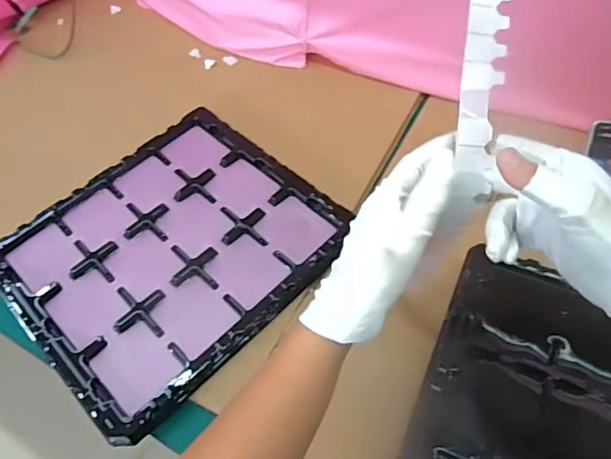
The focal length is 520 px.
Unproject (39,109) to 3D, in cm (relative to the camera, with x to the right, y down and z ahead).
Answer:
(-44.1, -19.9, 87.0)

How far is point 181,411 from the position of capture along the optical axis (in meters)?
0.572

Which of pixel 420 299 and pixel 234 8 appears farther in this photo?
pixel 234 8

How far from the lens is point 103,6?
1.027 metres

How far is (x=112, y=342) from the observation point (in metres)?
0.618

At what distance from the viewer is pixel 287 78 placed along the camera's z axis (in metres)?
0.876

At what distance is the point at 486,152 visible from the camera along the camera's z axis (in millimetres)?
364

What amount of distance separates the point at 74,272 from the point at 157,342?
0.505 ft

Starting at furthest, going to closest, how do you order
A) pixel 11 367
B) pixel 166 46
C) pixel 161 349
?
pixel 11 367 → pixel 166 46 → pixel 161 349

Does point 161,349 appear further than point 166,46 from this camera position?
No

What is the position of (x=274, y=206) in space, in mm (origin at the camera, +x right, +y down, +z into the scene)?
(-41, -31, 706)

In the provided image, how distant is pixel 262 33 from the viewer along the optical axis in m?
0.868

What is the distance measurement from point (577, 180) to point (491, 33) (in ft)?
0.401

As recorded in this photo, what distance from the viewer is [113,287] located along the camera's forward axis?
0.659 meters

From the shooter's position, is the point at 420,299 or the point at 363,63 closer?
the point at 420,299

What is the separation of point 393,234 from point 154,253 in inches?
16.75

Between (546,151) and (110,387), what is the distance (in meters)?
0.504

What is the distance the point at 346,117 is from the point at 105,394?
49.8 centimetres

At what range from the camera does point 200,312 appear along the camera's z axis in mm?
627

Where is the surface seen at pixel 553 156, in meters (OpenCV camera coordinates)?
(0.166, -0.049, 0.343)

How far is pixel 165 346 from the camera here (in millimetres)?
610

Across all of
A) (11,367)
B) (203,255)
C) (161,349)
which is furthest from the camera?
(11,367)

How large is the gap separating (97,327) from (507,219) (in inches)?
19.11
